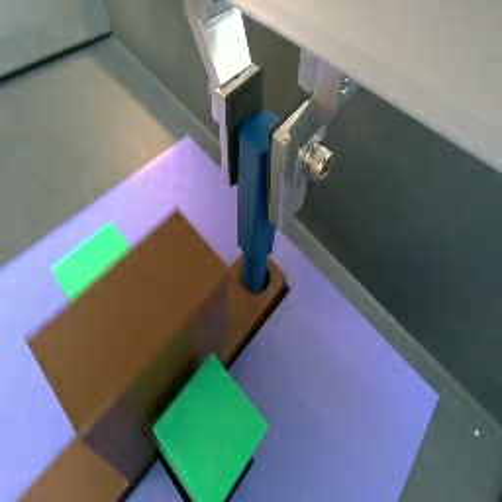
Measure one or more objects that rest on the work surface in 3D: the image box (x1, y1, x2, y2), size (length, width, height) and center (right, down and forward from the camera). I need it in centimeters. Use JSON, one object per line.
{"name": "brown block", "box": [29, 214, 227, 482], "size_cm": [5.7, 3.1, 13.5], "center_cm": [-4.4, 5.2, 15.3]}

